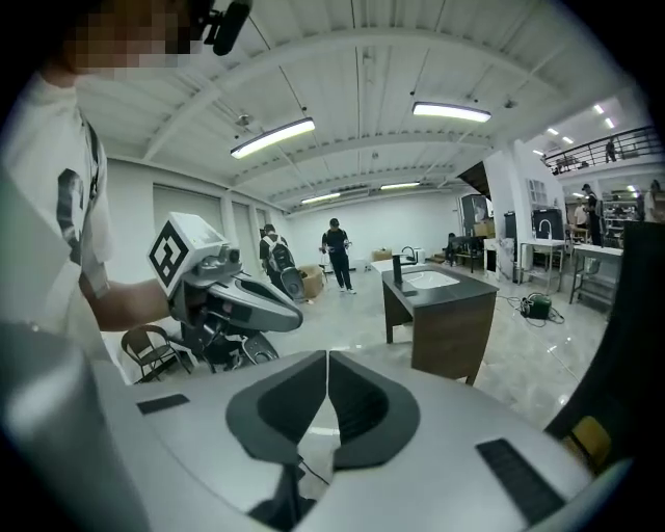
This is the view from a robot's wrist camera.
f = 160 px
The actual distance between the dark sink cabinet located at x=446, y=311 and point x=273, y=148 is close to 3.12 meters.
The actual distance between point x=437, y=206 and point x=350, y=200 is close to 2.80 meters.
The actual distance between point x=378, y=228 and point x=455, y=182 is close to 3.02 meters.
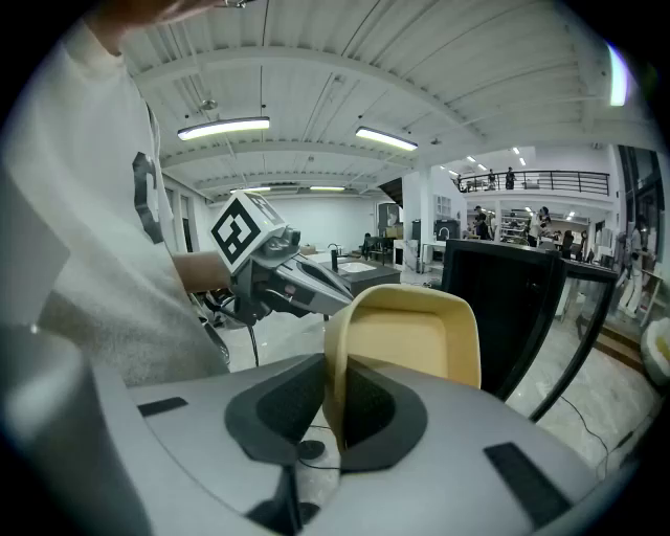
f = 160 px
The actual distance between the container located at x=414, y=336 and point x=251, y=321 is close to 0.20 meters.
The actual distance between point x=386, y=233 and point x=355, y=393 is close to 5.14 meters.
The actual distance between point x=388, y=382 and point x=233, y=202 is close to 0.21 meters.
